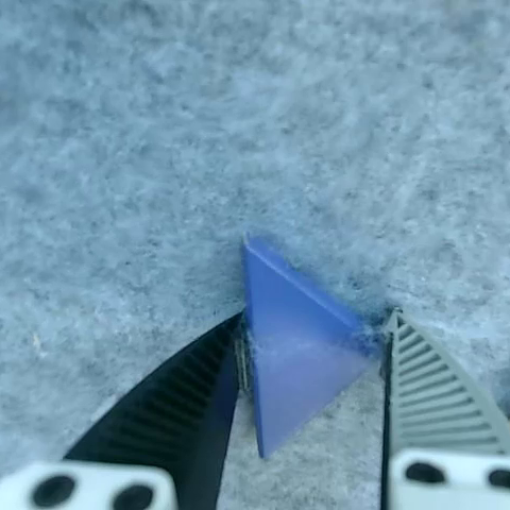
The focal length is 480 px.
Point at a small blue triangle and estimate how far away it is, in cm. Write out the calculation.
Position in the image: (310, 350)
Edges: (250, 347), (368, 337)
Span in pixels = √((368 − 250)² + (347 − 337)²) = 118 px
True span ≈ 2.8 cm
Depth = focal length × true span ÷ span in pixels = 480 × 2.8 ÷ 118 = 11.4 cm
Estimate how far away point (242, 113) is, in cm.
9.7
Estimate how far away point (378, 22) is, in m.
0.09
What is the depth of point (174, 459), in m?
0.08
